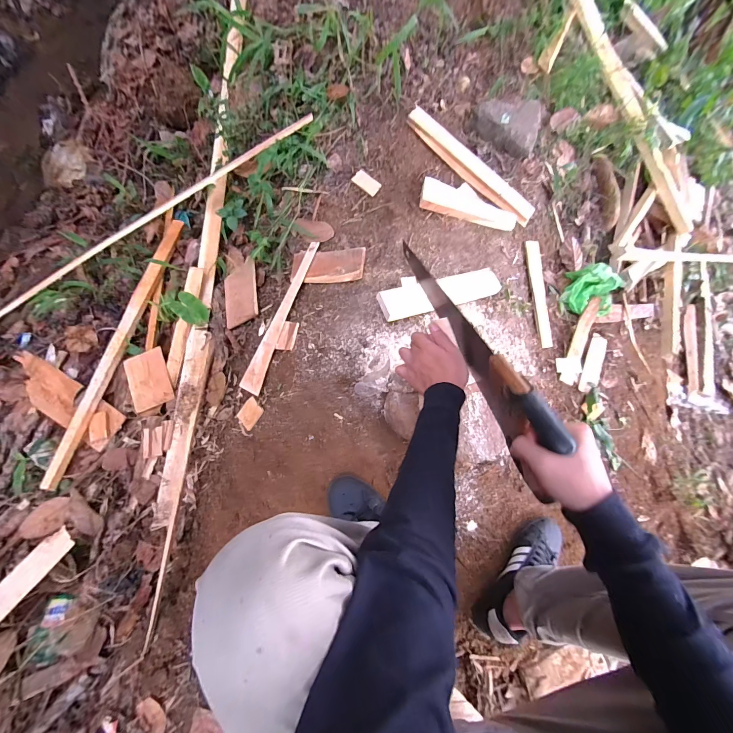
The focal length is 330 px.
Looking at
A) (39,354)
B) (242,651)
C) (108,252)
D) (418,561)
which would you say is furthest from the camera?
(108,252)

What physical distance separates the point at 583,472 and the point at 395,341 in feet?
1.567

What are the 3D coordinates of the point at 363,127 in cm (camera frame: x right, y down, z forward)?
(-0.8, -61.8, 84.6)

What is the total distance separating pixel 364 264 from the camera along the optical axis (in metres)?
0.793

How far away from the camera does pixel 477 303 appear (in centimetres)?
78.5

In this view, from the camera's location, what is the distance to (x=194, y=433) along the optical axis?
80.4 centimetres

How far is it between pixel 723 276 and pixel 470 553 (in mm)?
1660

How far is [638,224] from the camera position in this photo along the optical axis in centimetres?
113.4

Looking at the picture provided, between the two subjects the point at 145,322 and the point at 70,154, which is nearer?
the point at 145,322

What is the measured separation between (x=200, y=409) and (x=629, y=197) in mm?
1506

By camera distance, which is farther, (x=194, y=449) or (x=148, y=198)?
(x=148, y=198)

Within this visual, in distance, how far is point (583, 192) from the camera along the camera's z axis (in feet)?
3.276

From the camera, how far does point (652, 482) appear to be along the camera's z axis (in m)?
0.903

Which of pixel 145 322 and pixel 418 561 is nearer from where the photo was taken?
pixel 418 561

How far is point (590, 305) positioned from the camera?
3.190 feet

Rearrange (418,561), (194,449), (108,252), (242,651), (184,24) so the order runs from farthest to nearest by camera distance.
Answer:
(184,24), (108,252), (194,449), (418,561), (242,651)

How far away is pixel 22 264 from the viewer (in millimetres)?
1107

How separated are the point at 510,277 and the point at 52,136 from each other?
6.486 feet

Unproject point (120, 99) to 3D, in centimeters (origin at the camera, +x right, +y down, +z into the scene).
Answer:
(-93.3, -101.3, 124.1)

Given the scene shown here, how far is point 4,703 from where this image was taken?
617mm

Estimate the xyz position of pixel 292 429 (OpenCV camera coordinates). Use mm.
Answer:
(-159, 135, 704)

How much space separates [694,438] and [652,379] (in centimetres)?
26.0

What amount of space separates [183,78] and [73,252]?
660 mm
